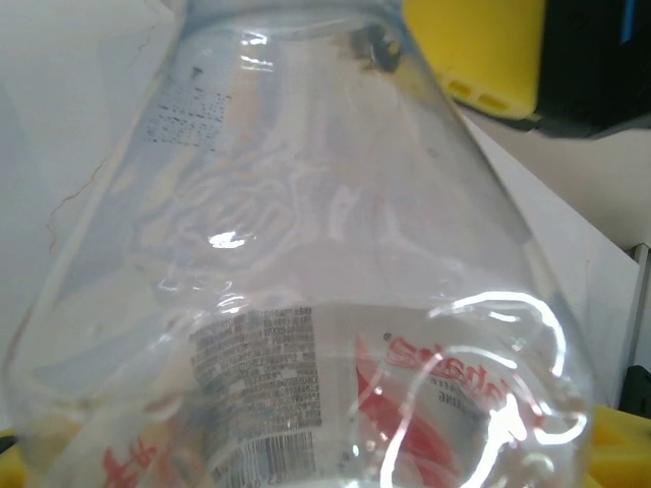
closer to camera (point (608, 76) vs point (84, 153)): point (608, 76)
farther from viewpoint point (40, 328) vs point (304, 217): point (304, 217)
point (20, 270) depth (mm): 266
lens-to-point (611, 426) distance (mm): 64
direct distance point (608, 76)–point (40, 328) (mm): 315
